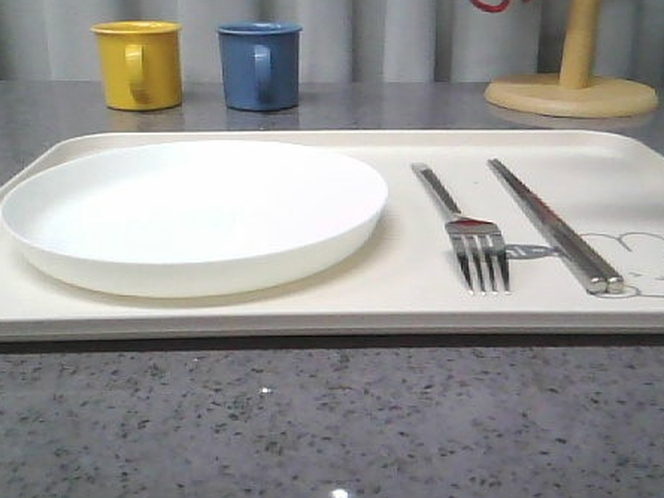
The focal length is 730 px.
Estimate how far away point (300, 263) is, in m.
0.298
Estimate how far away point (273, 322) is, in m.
0.261
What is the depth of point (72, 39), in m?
0.756
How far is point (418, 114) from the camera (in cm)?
77.9
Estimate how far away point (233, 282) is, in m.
0.288
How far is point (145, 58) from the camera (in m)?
0.613
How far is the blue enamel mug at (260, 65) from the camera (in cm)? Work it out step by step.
Edges: (223, 65), (297, 65)
Physical size ≈ 6.4 cm
Size in the image = 297 − 223 = 74 px
Depth = focal length × physical size / size in the image = 730 × 6.4 / 74 = 63.1 cm
